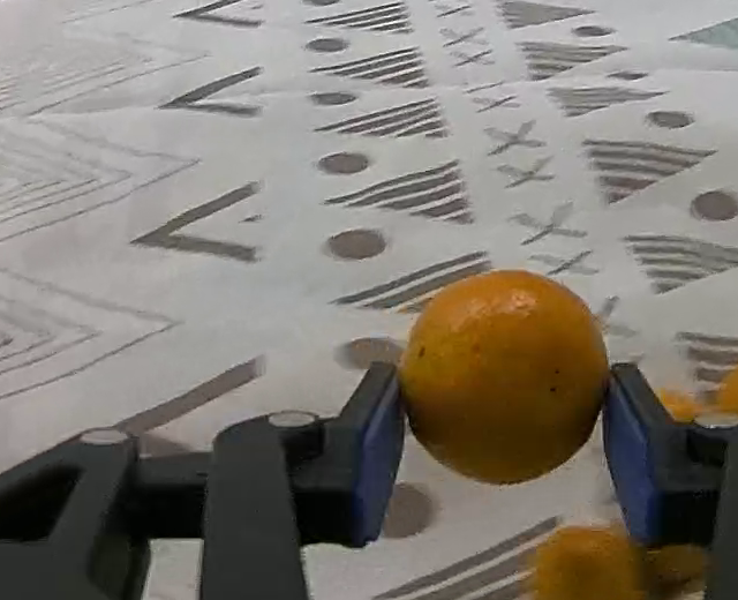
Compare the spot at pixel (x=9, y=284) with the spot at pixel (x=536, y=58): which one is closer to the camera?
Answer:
The spot at pixel (x=9, y=284), by the look of it.
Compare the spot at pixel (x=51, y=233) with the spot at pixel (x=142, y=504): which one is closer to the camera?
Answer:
The spot at pixel (x=142, y=504), by the look of it.
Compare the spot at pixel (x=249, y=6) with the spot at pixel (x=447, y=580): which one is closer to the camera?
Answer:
The spot at pixel (x=447, y=580), by the look of it.
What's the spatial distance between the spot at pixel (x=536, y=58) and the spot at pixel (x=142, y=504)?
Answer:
Close to 31.6 centimetres.
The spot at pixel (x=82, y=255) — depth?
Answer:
It's 27.7 centimetres away.
